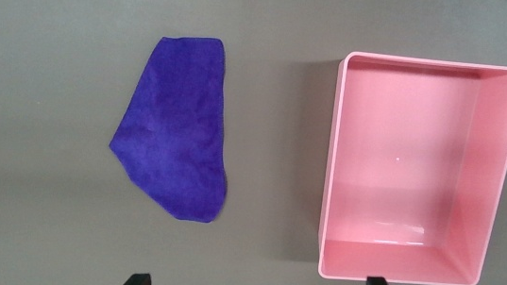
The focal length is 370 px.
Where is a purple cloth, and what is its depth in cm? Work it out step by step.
Pixel: (167, 142)
Edges: (166, 38), (168, 211)
Size in the image = √((168 - 166)² + (211 - 38)²) = 173 px
True size ≈ 27.6 cm
Depth = focal length · true size / size in the image = 370 · 27.6 / 173 = 59.0 cm
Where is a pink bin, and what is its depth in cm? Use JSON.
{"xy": [423, 132], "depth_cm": 57.5}
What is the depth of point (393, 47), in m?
0.544
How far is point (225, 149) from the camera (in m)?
0.582
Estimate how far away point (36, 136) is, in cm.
57.1
